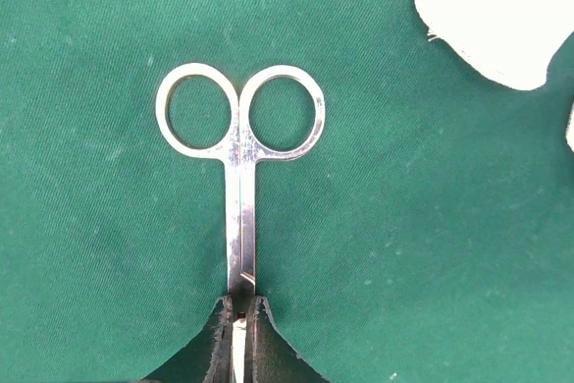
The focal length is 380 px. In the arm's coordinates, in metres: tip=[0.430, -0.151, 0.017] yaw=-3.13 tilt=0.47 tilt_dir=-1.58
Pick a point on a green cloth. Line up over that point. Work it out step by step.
Green cloth: at (416, 249)
Spot straight below the gripper: (246, 302)
Offset right in the image ≈ 0.063 m
Offset up in the image ≈ 0.022 m
Image right, in the arm's axes = (cos(yaw), sin(yaw)) = (cos(-3.13), sin(-3.13)) = (-1.000, -0.012)
Image up, in the arm's axes = (-sin(yaw), cos(yaw)) = (0.012, -1.000)
Move = offset right × image right + offset up × image up = 0.063 × (-1.000, -0.012) + 0.022 × (0.012, -1.000) = (-0.063, -0.023) m
New position = tip + move = (0.430, -0.151) + (-0.063, -0.023) = (0.367, -0.174) m
Distance to move = √((-0.063)² + (-0.023)²) = 0.067 m
Lined up already (within 0.02 m)? 0.067 ≥ 0.02, so no
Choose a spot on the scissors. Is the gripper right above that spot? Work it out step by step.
Scissors: at (239, 149)
Spot straight below the gripper: (246, 302)
Offset right in the image ≈ -0.001 m
Offset up in the image ≈ 0.058 m
Image right, in the arm's axes = (cos(yaw), sin(yaw)) = (cos(-3.13), sin(-3.13)) = (-1.000, -0.012)
Image up, in the arm's axes = (-sin(yaw), cos(yaw)) = (0.012, -1.000)
Move = offset right × image right + offset up × image up = -0.001 × (-1.000, -0.012) + 0.058 × (0.012, -1.000) = (0.002, -0.058) m
New position = tip + move = (0.430, -0.151) + (0.002, -0.058) = (0.432, -0.209) m
Distance to move = √(0.002² + (-0.058)²) = 0.058 m
Lined up (within 0.02 m)? 0.058 ≥ 0.02, so no
